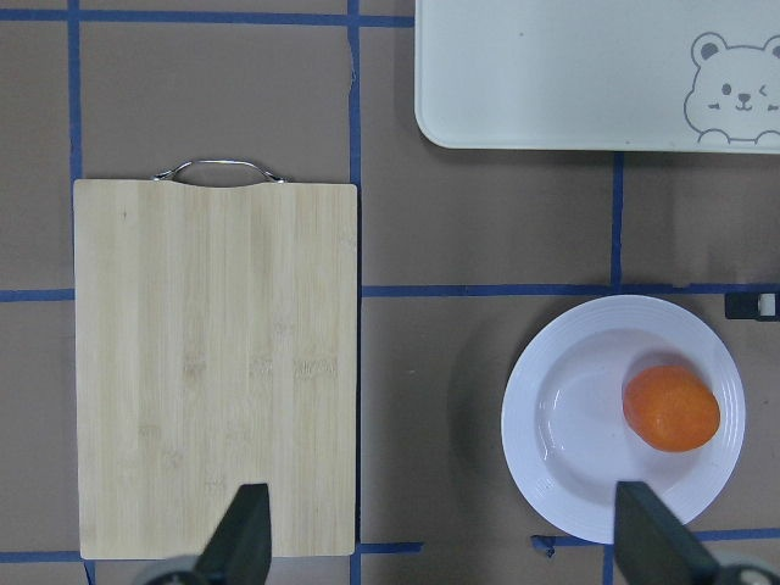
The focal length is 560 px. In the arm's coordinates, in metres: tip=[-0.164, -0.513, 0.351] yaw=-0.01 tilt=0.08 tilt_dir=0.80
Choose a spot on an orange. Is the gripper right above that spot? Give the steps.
Orange: pixel (670, 407)
Going straight down, the gripper lands at: (385, 338)
Error right in the picture ≈ 0.232 m
Error up in the picture ≈ -0.052 m
Picture right, in the arm's axes = (cos(yaw), sin(yaw)) = (cos(-0.01), sin(-0.01)) = (1.000, -0.010)
Picture up, in the arm's axes = (-sin(yaw), cos(yaw)) = (0.010, 1.000)
Move = error right × picture right + error up × picture up = 0.232 × (1.000, -0.010) + (-0.052) × (0.010, 1.000) = (0.231, -0.054) m
Target = tip + move = (-0.164, -0.513) + (0.231, -0.054) = (0.067, -0.567) m
Distance to move = √(0.231² + (-0.054)²) = 0.237 m
Lined up (within 0.02 m)? 0.237 ≥ 0.02, so no
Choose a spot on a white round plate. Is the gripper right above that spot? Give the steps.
White round plate: pixel (569, 444)
Going straight down, the gripper lands at: (385, 338)
Error right in the picture ≈ 0.170 m
Error up in the picture ≈ -0.100 m
Picture right, in the arm's axes = (cos(yaw), sin(yaw)) = (cos(-0.01), sin(-0.01)) = (1.000, -0.010)
Picture up, in the arm's axes = (-sin(yaw), cos(yaw)) = (0.010, 1.000)
Move = error right × picture right + error up × picture up = 0.170 × (1.000, -0.010) + (-0.100) × (0.010, 1.000) = (0.169, -0.102) m
Target = tip + move = (-0.164, -0.513) + (0.169, -0.102) = (0.005, -0.615) m
Distance to move = √(0.169² + (-0.102)²) = 0.197 m
Lined up (within 0.02 m)? 0.197 ≥ 0.02, so no
